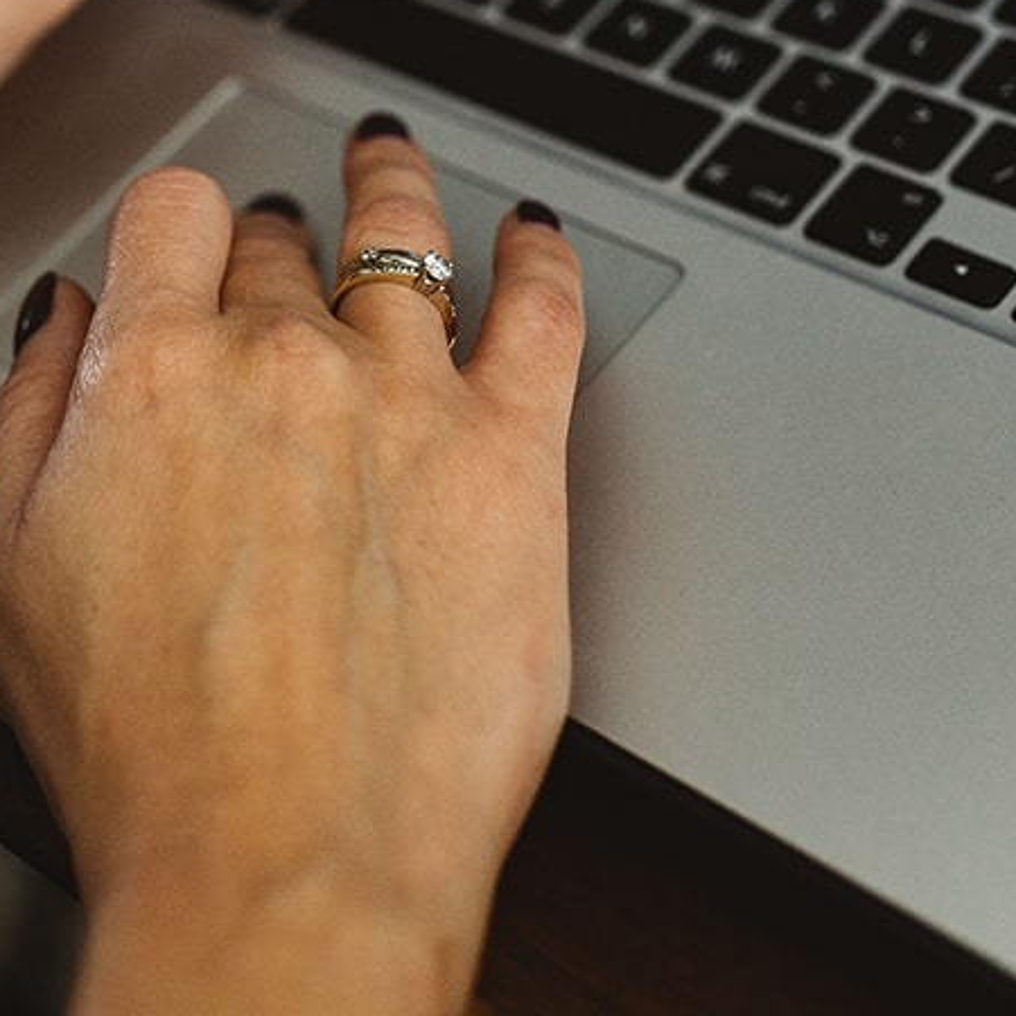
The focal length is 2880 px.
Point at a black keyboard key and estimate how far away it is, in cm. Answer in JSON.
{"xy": [513, 75], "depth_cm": 53.0}
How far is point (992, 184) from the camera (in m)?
0.48
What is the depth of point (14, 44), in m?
0.55
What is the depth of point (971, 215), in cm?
48.1
